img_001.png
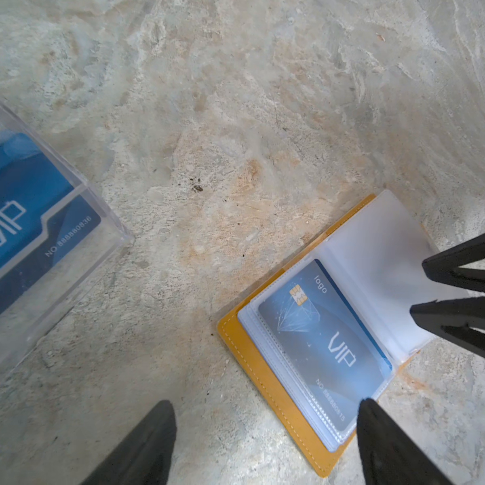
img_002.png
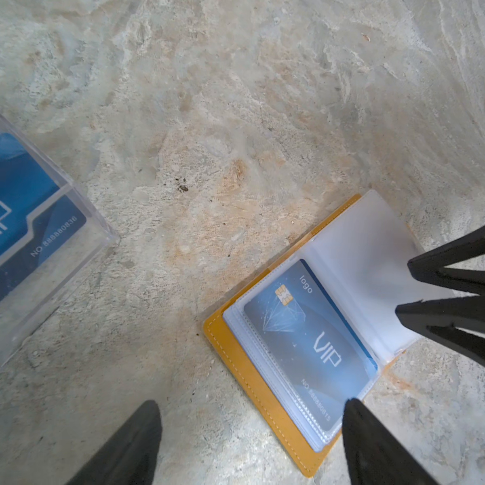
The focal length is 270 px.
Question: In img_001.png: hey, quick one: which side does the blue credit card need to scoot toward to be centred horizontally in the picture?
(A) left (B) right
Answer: A

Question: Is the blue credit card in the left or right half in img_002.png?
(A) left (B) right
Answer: B

